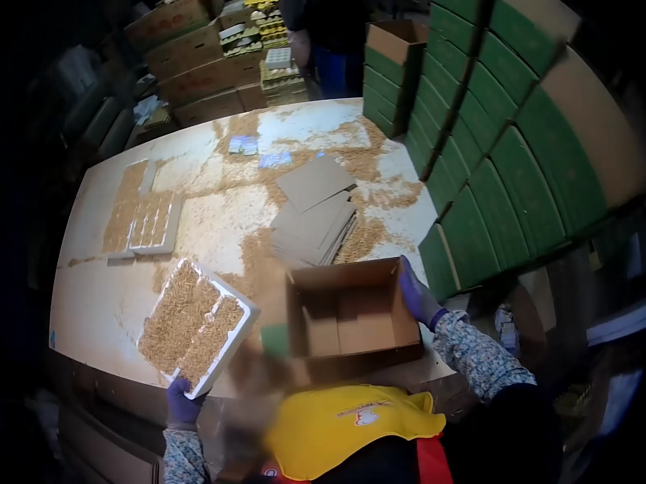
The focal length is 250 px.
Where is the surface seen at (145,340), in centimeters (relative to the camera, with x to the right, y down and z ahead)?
(-35.7, 21.0, 38.5)

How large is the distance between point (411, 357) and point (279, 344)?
37.3 cm

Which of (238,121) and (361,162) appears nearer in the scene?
(361,162)

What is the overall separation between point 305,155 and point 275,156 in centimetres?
12.0

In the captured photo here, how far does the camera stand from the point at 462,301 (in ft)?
2.279

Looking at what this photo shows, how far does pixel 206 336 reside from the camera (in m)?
0.399

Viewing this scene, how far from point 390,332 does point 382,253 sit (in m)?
0.250

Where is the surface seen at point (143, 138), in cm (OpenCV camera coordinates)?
(-168.3, -100.3, 176.1)

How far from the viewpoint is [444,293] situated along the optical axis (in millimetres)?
606

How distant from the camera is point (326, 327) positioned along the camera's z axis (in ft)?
2.067

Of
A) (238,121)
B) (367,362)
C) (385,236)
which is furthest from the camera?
(238,121)

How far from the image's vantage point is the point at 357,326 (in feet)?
2.085

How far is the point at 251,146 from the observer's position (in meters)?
0.963

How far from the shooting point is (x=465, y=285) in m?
0.521

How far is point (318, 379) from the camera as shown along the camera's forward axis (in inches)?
23.82

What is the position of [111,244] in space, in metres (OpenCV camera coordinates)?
(-0.869, 0.019, 0.752)

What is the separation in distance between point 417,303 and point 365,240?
1.134 feet

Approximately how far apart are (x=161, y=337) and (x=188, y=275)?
14.5 centimetres

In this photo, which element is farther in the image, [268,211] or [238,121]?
[238,121]

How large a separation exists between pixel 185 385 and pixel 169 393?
0.042 metres

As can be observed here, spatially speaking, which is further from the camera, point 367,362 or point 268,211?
point 268,211

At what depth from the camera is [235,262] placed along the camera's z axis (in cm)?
77.4

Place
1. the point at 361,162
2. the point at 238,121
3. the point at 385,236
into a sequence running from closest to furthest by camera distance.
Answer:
1. the point at 385,236
2. the point at 361,162
3. the point at 238,121
